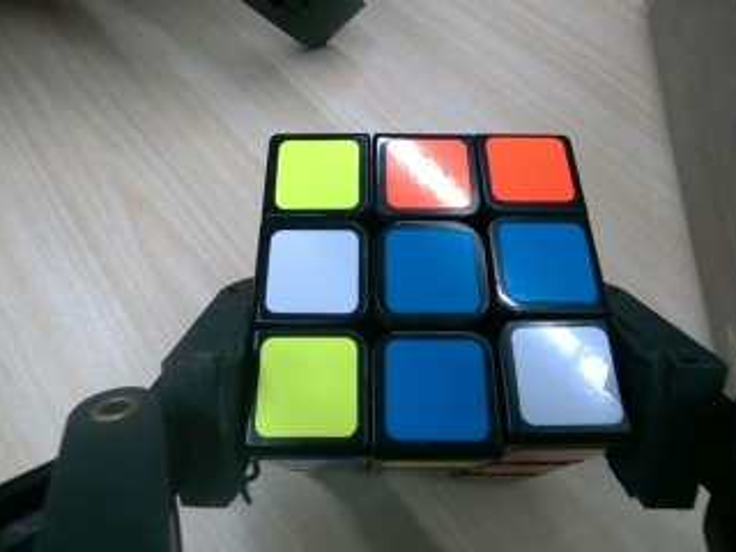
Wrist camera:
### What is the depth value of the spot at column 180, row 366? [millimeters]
67 mm.

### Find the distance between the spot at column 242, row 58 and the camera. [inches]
I'd say 7.1 in.

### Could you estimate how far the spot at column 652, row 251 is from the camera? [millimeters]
146 mm, roughly.

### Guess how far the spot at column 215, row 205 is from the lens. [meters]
The spot at column 215, row 205 sits about 0.155 m away.

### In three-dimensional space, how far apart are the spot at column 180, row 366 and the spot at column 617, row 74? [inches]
Estimated: 7.1 in.

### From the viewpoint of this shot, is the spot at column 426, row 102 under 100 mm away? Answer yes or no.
no

